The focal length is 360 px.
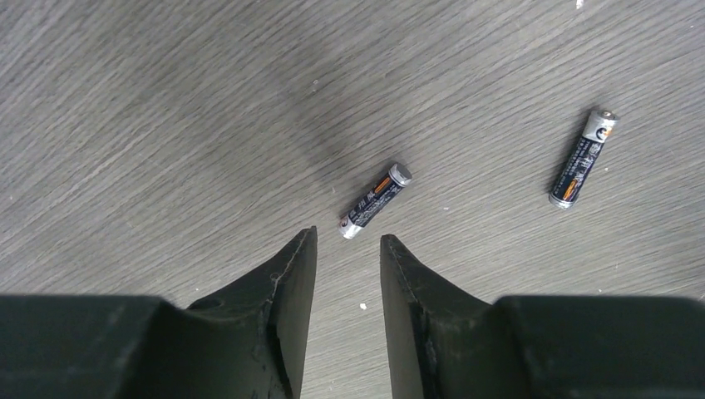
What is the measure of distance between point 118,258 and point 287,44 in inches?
5.89

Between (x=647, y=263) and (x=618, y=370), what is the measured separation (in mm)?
207

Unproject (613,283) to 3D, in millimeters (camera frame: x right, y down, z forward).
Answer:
(144, 46, 198)

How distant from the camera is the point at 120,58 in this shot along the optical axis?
0.431ft

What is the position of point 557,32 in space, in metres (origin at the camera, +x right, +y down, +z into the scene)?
(0.071, -0.059, 0.124)

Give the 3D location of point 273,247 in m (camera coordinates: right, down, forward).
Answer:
(-0.042, 0.024, 0.186)

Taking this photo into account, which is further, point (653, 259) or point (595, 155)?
point (653, 259)

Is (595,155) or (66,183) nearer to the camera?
(595,155)

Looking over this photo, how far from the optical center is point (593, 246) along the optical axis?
182 mm

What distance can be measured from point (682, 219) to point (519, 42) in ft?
0.418

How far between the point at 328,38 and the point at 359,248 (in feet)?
0.332

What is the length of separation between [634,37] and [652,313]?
0.435 feet

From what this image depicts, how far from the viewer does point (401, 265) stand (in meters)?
0.105

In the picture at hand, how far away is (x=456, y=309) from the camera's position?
0.243 feet

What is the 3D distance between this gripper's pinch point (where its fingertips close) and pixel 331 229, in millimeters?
30

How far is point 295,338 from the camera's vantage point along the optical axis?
9.1cm

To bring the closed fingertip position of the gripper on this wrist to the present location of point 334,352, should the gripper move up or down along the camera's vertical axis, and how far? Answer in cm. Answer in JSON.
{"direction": "down", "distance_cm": 8.6}

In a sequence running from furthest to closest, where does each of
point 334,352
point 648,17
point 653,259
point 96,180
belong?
point 334,352 → point 653,259 → point 96,180 → point 648,17

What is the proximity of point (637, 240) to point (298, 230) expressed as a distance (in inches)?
6.71

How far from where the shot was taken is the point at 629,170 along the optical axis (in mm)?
156

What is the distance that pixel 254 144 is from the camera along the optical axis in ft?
0.496

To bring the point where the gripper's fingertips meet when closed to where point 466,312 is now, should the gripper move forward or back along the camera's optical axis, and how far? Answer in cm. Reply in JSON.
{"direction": "back", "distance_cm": 7.7}

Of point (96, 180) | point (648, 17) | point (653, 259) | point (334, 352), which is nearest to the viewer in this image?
point (648, 17)

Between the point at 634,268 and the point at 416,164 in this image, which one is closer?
the point at 416,164

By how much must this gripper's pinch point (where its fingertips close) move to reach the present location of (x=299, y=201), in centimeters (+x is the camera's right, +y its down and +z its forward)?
(-2.3, -1.6, 1.9)

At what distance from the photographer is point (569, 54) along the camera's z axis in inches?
5.04

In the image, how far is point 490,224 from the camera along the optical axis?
17.4cm
